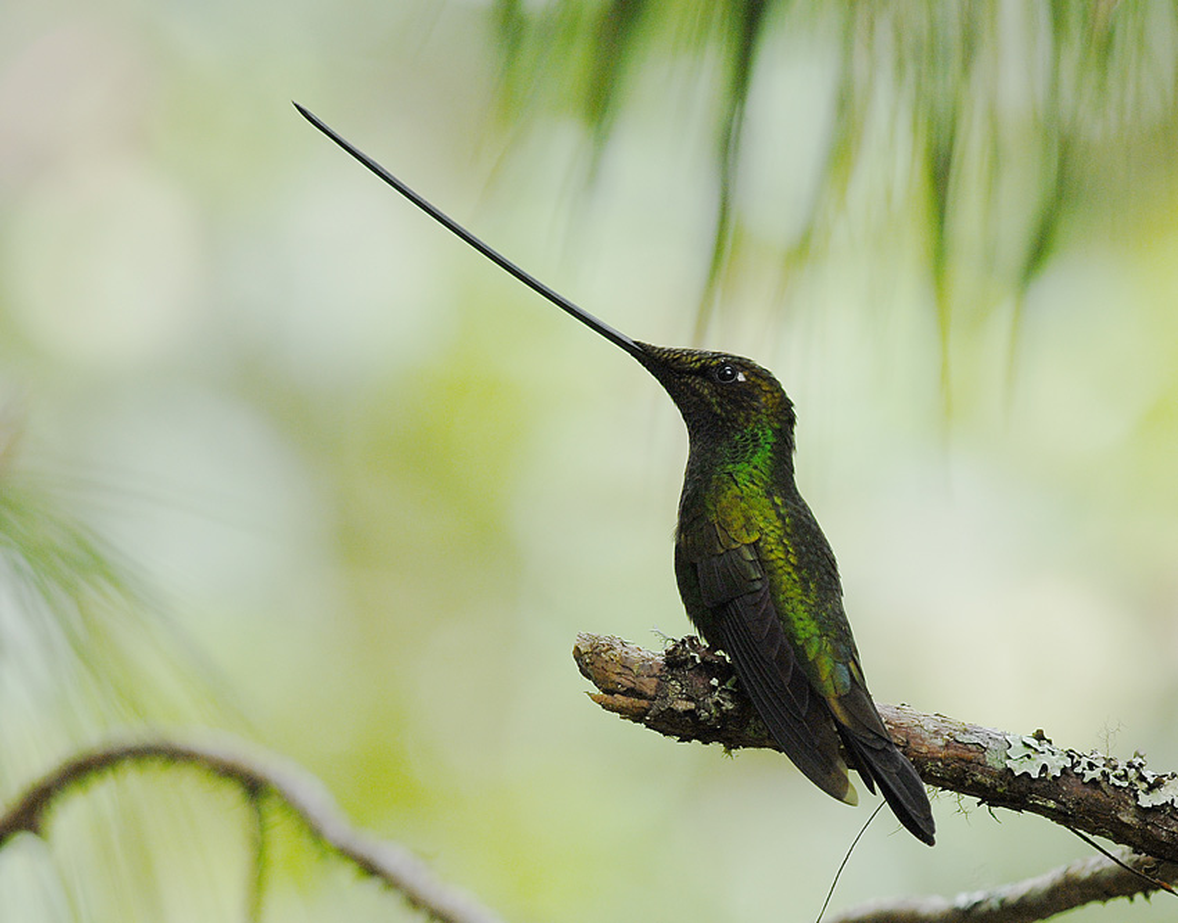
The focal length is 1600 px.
farther of the point at (703, 683) and the point at (893, 245): The point at (893, 245)
the hummingbird seen at (754, 557) z-depth: 32.5 centimeters
depth margin the point at (121, 606) over the point at (980, 743): 5.2 centimeters
direct distance the point at (893, 245)–the hummingbird seen at (754, 557): 7.6 centimeters
distance between the point at (980, 743) and the point at (703, 683): 5.3 centimeters
